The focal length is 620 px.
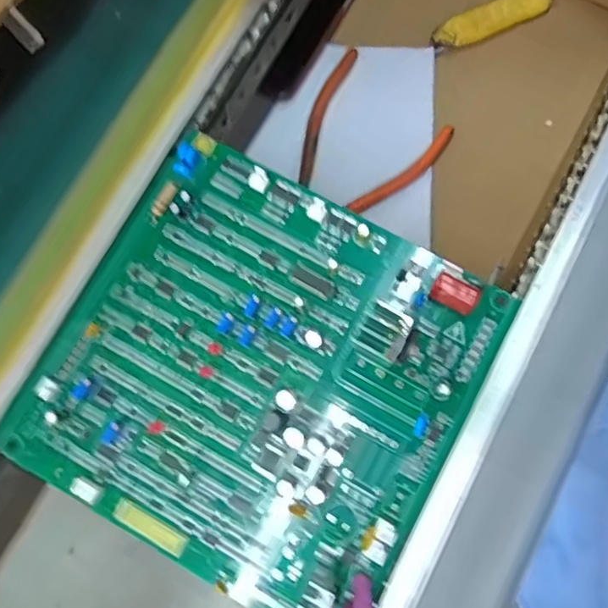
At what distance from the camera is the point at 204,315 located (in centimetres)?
30.7

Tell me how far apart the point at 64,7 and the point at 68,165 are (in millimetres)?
85

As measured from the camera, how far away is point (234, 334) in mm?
304

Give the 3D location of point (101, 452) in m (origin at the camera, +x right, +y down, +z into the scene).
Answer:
(-0.092, 0.067, 0.302)

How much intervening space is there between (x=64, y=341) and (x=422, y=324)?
172 millimetres

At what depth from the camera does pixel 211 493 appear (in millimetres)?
295

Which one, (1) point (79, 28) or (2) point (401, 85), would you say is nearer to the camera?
(1) point (79, 28)

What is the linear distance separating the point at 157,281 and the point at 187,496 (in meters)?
0.101

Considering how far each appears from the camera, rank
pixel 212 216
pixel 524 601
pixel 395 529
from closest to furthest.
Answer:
pixel 395 529
pixel 212 216
pixel 524 601

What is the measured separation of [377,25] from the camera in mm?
497

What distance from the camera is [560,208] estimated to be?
0.991ft

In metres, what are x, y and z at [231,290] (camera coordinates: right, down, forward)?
(-0.035, -0.007, 0.307)

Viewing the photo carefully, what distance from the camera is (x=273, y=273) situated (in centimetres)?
30.6

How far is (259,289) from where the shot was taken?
30.6 cm

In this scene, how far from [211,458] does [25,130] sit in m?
0.207

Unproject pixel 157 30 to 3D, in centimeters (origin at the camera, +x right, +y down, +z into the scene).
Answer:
(-8.2, -15.4, 34.7)

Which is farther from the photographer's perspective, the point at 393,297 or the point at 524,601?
the point at 524,601

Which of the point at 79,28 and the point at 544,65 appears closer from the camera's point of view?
the point at 79,28

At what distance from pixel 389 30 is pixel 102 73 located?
25.7cm

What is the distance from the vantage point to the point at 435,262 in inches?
11.71

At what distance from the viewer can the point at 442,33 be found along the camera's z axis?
41.7 centimetres

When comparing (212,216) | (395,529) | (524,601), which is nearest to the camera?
(395,529)

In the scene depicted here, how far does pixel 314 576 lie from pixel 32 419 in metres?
0.149
